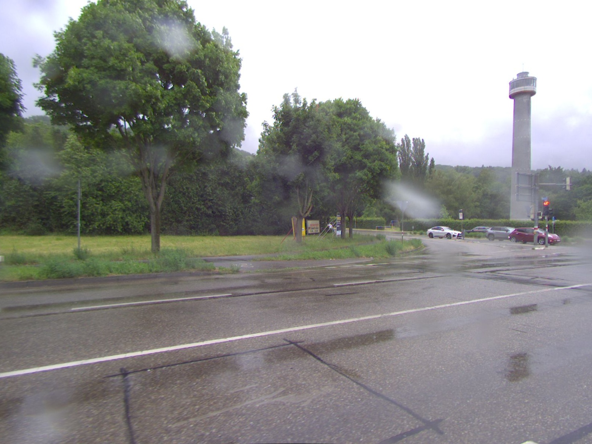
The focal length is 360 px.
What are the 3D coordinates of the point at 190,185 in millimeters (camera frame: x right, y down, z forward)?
(-13149, -4346, 45521)

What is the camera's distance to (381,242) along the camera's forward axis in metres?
20.6

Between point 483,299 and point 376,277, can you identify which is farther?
point 376,277

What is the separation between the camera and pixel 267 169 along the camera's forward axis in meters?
20.8

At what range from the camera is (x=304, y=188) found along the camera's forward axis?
73.2ft

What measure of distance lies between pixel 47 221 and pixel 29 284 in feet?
114

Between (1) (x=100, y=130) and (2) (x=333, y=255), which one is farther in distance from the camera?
(2) (x=333, y=255)

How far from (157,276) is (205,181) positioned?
37.7 meters

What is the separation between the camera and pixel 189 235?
36.1 meters

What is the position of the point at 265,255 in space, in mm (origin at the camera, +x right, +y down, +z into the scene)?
(-1292, 1356, 15369)

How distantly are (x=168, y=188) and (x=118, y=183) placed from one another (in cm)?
602

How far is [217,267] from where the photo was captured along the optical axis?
11914 millimetres

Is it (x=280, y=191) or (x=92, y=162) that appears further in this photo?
(x=92, y=162)

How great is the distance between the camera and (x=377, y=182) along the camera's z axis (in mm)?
30919

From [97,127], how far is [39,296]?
820cm

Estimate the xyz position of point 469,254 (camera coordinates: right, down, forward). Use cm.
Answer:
(890, 160, 1860)

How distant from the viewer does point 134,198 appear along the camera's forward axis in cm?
4235

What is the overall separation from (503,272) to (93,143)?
56.4ft

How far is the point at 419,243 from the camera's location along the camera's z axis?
89.1ft

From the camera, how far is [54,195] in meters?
38.0

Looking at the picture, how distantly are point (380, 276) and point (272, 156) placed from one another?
37.4 ft

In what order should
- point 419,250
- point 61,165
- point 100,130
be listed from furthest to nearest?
1. point 61,165
2. point 419,250
3. point 100,130

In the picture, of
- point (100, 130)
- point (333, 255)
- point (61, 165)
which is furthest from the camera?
point (61, 165)
